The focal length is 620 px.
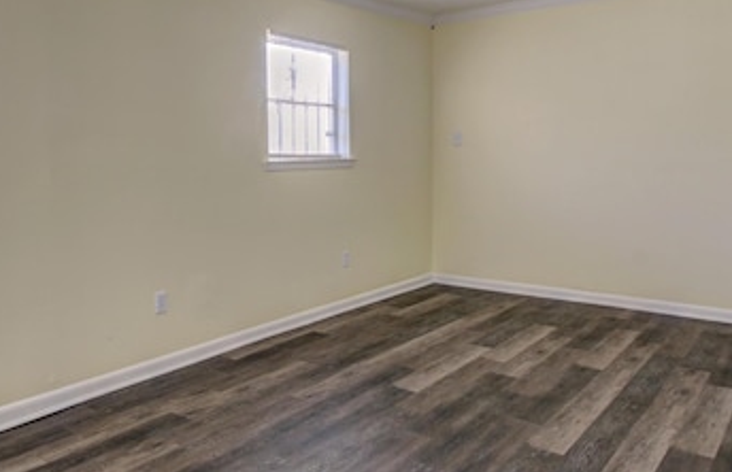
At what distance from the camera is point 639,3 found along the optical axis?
187 inches

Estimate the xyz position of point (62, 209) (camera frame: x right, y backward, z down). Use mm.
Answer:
(-1489, -2875, -129)

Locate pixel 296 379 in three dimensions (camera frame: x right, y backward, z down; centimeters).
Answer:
(-39, -344, 76)

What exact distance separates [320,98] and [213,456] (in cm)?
286

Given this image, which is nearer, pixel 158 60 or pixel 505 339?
pixel 158 60

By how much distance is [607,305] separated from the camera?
5.18 meters

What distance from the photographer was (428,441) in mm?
2788

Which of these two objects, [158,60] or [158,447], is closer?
[158,447]

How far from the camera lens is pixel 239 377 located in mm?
3433

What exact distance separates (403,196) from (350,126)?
0.96 meters

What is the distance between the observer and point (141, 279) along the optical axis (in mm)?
3301

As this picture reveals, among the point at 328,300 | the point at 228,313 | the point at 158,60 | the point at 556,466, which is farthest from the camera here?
the point at 328,300

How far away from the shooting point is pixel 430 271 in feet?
19.7

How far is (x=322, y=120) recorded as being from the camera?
4.70 metres

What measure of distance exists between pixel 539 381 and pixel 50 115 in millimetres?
2843

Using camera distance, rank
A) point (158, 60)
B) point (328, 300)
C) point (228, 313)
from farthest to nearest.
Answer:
point (328, 300)
point (228, 313)
point (158, 60)

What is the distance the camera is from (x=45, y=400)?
9.45 ft

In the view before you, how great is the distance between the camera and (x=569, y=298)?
534cm

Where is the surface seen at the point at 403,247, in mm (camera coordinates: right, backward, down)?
(299, -5574, 80)

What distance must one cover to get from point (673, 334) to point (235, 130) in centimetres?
317

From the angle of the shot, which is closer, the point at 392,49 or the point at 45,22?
the point at 45,22

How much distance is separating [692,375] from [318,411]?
2.08m

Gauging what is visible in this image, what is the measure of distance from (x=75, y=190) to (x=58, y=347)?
77 cm
